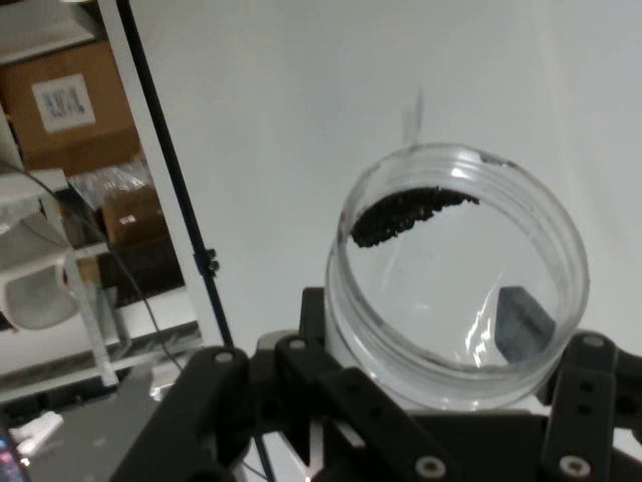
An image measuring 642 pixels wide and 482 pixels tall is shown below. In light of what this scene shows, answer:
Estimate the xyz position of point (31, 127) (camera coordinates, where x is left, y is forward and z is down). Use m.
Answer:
(0.570, 1.203, -0.222)

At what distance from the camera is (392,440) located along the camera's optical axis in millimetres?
101

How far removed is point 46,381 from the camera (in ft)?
9.917

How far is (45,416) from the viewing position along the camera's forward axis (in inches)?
121.76

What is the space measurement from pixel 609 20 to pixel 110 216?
130.4 centimetres

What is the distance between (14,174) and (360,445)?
95.6cm

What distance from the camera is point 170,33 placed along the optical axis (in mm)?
1029

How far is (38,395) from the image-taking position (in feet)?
10.172

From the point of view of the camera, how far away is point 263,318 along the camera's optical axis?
111.9 centimetres

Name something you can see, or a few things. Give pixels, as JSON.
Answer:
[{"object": "jar", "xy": [457, 291]}]

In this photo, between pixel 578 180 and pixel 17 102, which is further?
pixel 17 102

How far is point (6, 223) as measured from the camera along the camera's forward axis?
1385 mm

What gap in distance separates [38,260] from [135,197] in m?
0.783

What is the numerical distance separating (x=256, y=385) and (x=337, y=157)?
926 millimetres

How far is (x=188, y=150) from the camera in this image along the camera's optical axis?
1.065 metres

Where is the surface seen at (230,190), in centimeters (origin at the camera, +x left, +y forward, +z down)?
(16.3, 107.4, -8.8)

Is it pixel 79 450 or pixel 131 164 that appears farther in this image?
pixel 79 450

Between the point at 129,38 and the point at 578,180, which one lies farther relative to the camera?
the point at 578,180
